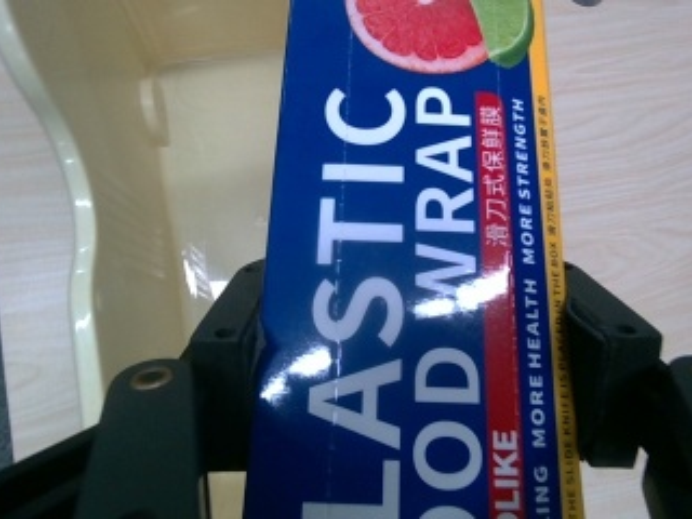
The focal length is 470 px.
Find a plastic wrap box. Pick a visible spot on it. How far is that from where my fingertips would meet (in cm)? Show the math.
Where the fingertips would meet: at (399, 290), depth: about 11.4 cm
Plastic wrap box: at (409, 269), depth: about 8.4 cm
Ahead = object depth - fingertip depth = 8.4 - 11.4 = -3.0 cm
Right of the fingertips: about -0.1 cm
Down from the fingertips: about -0.6 cm
Straight-line distance = sqrt(ahead^2 + right^2 + down^2) = sqrt((-3.0)^2 + (-0.1)^2 + (-0.6)^2) = 3.1 cm
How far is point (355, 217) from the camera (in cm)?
8.6
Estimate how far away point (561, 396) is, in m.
0.080
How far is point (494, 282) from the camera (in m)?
0.084
